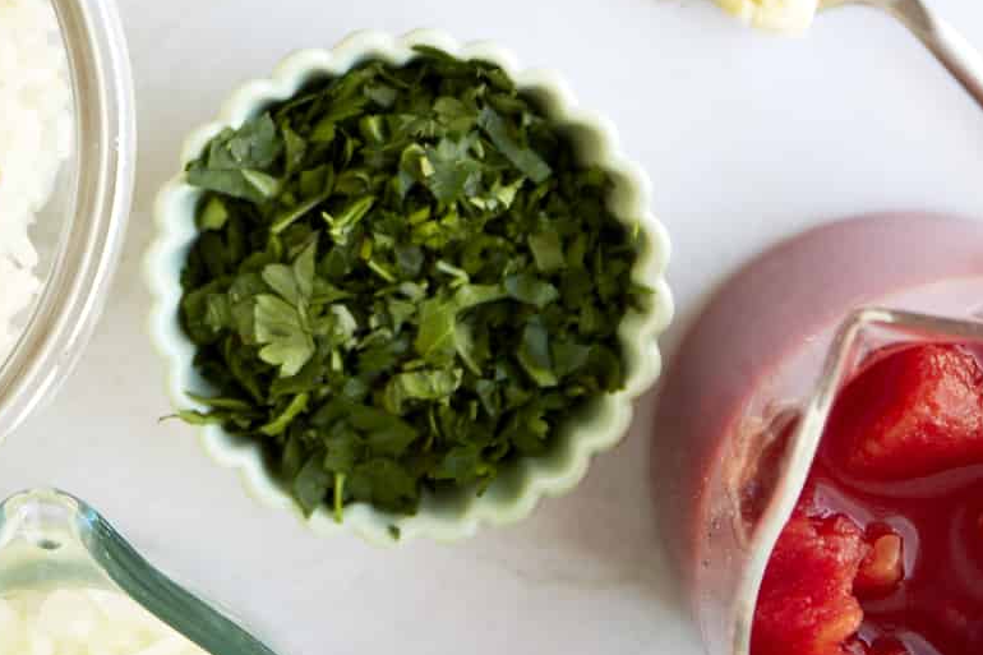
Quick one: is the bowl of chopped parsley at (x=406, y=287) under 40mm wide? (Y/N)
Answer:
N
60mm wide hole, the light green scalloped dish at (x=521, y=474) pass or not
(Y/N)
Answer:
N
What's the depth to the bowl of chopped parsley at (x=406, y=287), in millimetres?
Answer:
493mm
